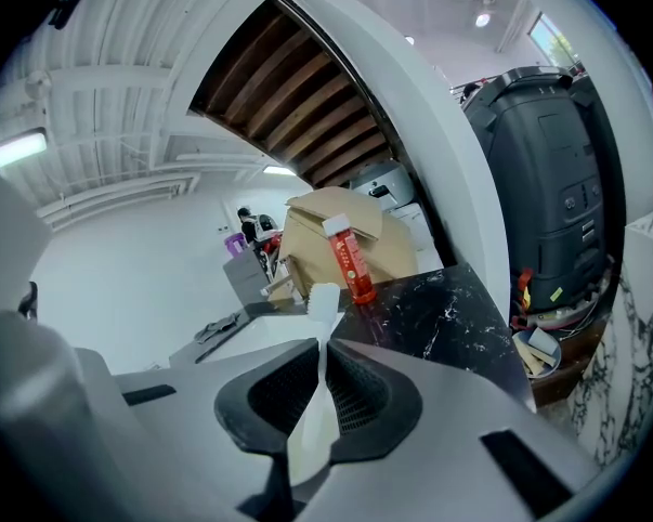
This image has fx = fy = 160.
> Is pixel column 352, row 162 less than 2.8 m from the camera? (Y/N)
Y
> If I'm looking through this camera, how far away is pixel column 265, row 331, in metres? Reply in plain English.
In this image, the depth of pixel column 265, row 331 is roughly 0.46 m.
> Work out how far pixel column 196, row 236 is from the camera's viewpoint. Give it in metres. Reply in plain English.
The camera sees pixel column 196, row 236 at a depth of 1.98 m.
> Pixel column 196, row 236 from pixel column 262, row 161, distance, in metres? Reply in plain English.
The distance from pixel column 196, row 236 to pixel column 262, row 161 is 1.63 m.
